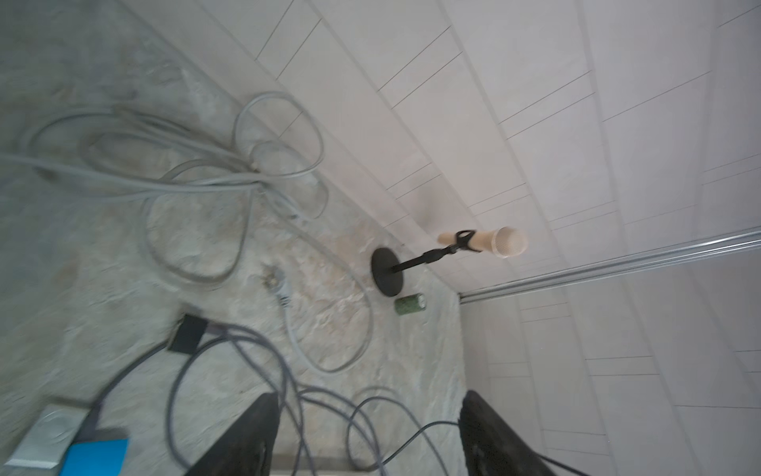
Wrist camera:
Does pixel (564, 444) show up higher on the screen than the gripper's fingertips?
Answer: no
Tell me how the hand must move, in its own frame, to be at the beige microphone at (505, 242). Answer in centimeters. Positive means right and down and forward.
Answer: 22.1, 9.5, 32.5
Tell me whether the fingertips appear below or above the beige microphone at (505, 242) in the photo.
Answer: below
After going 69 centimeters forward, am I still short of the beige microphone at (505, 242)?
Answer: no
